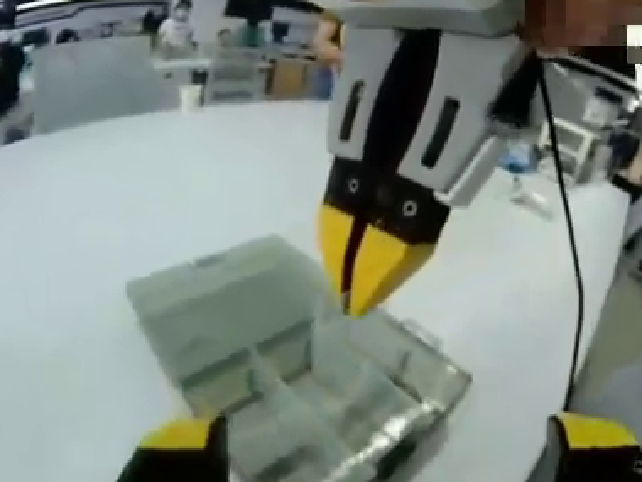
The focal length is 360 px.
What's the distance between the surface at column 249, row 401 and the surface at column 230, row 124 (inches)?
about 32.2 inches
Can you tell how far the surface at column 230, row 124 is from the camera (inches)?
about 35.8 inches
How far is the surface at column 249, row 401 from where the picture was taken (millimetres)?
about 239 millimetres
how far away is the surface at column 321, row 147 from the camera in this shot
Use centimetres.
about 80.5 centimetres
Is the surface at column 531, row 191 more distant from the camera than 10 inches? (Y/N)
Y
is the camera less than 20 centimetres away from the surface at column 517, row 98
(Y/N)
Y
